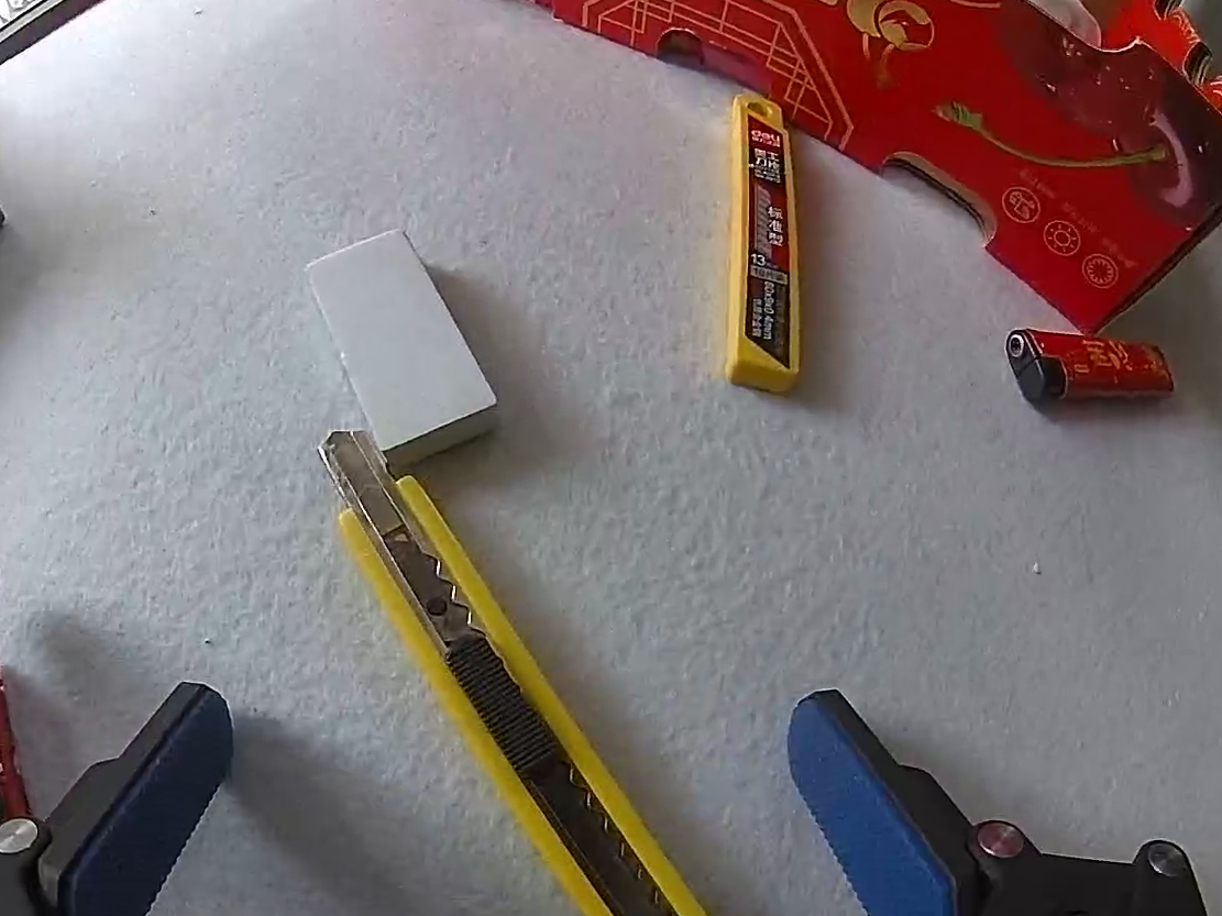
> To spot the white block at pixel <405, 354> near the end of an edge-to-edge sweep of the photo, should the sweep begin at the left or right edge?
Right.
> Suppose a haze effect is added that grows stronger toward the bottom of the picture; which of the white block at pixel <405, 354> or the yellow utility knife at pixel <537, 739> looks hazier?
The yellow utility knife.
